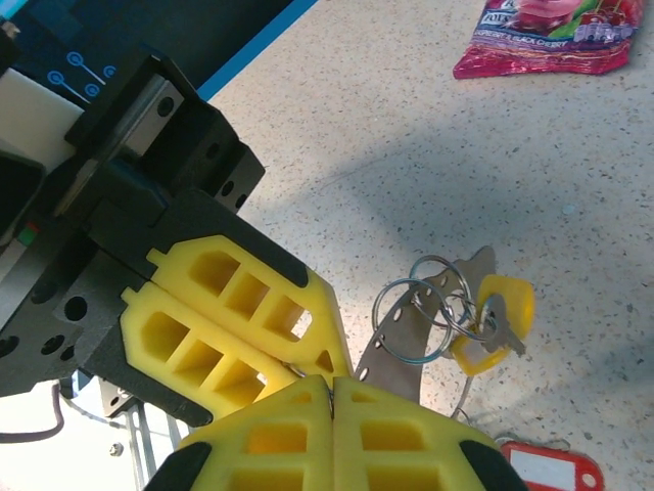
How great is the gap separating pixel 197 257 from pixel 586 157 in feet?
0.92

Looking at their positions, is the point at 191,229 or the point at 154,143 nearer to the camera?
the point at 191,229

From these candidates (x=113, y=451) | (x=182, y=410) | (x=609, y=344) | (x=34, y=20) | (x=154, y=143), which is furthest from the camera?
(x=34, y=20)

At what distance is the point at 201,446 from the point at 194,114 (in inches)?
3.91

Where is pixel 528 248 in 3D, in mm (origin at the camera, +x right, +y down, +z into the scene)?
(132, -1, 263)

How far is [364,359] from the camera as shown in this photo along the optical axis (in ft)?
0.38

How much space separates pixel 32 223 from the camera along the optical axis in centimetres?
10.5

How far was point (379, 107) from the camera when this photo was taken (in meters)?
0.39

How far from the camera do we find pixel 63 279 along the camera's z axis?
0.10 metres

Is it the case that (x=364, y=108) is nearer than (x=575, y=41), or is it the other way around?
(x=575, y=41)

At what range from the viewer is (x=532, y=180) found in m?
0.28

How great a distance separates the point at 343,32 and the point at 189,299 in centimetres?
47.3

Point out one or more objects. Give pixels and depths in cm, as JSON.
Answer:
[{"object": "yellow-headed key", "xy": [498, 315], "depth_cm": 12.2}, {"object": "red tag", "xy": [552, 467], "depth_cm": 20.6}]

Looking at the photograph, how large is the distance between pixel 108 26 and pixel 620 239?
0.61 meters

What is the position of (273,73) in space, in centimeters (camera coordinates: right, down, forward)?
(-7.1, -22.7, 51.4)

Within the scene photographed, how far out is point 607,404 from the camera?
0.681 ft

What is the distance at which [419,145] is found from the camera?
346 mm

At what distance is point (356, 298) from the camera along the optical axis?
308 mm
